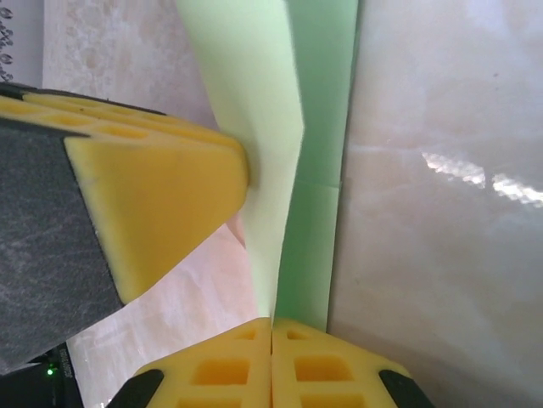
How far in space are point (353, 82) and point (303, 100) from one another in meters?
0.013

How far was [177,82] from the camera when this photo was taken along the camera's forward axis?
0.490 ft

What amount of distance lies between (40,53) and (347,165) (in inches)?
22.60

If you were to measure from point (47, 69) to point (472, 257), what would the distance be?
536mm

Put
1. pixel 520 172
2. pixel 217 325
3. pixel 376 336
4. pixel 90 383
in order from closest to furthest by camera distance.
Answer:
pixel 520 172, pixel 376 336, pixel 217 325, pixel 90 383

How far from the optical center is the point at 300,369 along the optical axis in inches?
2.76

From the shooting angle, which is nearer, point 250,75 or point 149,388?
point 149,388

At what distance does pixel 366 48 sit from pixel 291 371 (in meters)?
0.071

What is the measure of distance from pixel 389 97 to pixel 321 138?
18mm

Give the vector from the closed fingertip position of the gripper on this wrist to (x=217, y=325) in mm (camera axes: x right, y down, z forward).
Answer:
(-21, 10, 35)

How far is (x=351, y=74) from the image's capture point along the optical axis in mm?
79

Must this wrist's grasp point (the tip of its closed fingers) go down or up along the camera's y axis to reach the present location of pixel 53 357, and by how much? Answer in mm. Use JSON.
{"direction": "down", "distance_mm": 123}

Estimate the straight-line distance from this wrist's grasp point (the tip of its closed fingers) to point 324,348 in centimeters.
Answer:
2.5

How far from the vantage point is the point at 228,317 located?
0.401 feet

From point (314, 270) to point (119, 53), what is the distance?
20.1cm

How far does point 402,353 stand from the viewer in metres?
0.071

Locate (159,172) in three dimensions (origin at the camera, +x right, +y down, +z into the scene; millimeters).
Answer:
(-23, -7, 68)

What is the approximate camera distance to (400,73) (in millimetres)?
70

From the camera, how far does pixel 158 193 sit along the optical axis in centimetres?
6.8

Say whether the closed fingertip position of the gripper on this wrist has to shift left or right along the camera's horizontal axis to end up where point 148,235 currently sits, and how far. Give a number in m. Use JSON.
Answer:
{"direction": "left", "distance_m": 0.026}

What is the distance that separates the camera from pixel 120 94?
21.1 centimetres

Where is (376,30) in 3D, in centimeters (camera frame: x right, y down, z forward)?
(2.4, -4.0, 7.5)

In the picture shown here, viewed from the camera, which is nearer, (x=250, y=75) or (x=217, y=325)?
(x=250, y=75)

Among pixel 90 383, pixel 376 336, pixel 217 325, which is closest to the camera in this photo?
pixel 376 336

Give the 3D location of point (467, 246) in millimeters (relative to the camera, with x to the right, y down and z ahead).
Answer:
(36, 7, 61)

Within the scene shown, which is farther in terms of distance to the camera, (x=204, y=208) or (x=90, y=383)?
(x=90, y=383)

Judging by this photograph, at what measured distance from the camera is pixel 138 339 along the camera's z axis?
0.193m
